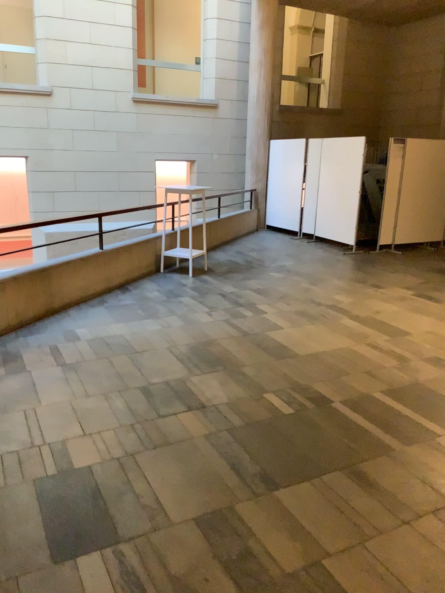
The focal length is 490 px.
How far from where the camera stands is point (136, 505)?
2336mm

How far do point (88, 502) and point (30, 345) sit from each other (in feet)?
7.10

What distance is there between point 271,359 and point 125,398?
1.30m

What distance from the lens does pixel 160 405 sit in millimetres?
3277

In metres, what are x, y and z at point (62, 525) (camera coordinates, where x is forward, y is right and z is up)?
(2.19, -0.70, -1.05)

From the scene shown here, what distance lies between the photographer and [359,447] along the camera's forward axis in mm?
2865

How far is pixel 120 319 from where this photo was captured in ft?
15.8

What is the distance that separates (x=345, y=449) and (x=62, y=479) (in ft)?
5.10

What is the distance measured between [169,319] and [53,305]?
46.6 inches

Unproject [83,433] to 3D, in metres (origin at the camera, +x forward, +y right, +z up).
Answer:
(2.92, -0.82, -0.85)

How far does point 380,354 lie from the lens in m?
4.22

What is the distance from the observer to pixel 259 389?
3.56 metres

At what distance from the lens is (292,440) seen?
2.92 metres

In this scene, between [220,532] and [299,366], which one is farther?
[299,366]

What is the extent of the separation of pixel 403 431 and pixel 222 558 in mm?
1513

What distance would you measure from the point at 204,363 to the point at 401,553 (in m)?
2.13

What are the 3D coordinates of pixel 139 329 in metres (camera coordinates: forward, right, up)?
(4.61, -0.77, -0.36)

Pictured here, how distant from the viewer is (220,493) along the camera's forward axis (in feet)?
7.99

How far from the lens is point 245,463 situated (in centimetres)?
268
